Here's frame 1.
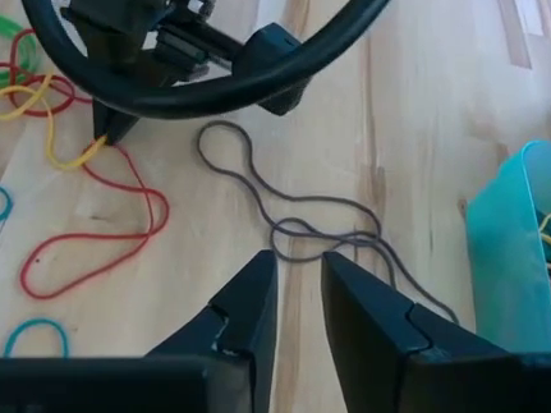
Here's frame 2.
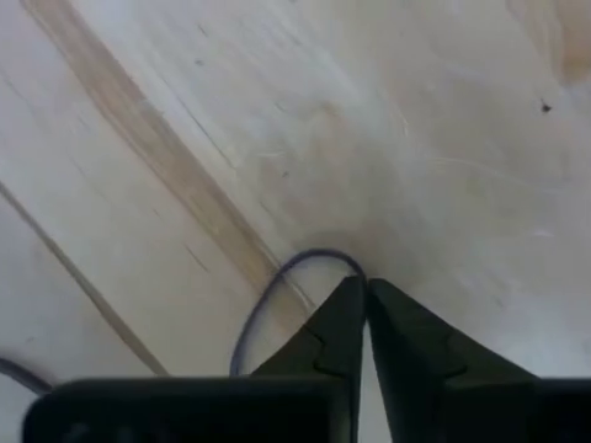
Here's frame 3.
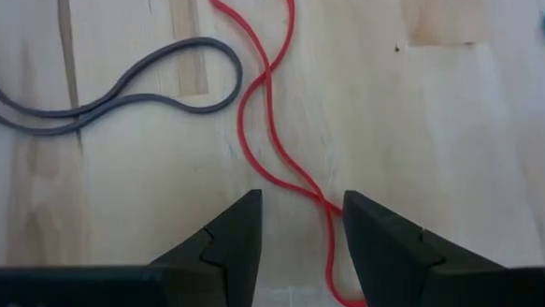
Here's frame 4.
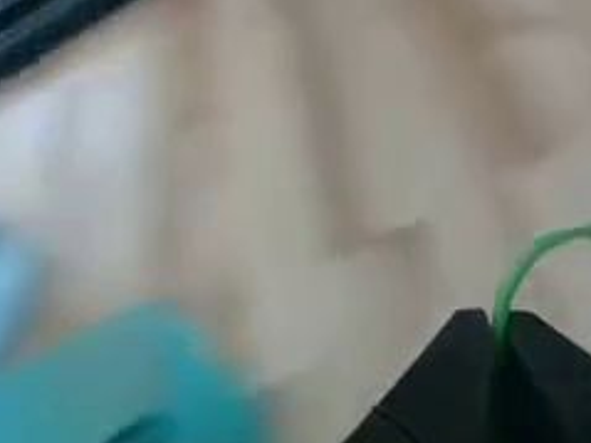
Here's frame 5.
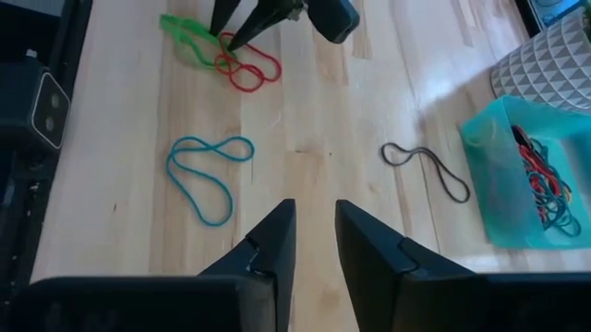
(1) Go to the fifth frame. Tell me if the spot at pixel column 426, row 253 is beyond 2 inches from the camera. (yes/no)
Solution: yes
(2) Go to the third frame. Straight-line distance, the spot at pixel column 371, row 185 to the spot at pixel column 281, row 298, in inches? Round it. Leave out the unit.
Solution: 2
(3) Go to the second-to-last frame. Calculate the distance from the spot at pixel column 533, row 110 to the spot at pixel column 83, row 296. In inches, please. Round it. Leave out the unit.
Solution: 10
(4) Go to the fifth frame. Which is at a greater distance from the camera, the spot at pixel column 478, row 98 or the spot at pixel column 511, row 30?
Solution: spot at pixel column 511, row 30
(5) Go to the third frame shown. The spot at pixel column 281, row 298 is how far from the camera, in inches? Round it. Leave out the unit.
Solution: 4
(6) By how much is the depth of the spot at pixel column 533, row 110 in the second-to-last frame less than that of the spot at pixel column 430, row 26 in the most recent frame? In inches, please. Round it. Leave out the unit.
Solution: 6
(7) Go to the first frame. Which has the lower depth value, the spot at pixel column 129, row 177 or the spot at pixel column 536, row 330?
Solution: spot at pixel column 536, row 330
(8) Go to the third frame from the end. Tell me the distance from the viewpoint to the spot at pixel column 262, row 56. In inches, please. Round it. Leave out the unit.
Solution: 5
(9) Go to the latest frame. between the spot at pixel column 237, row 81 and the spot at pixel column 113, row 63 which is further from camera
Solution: spot at pixel column 237, row 81
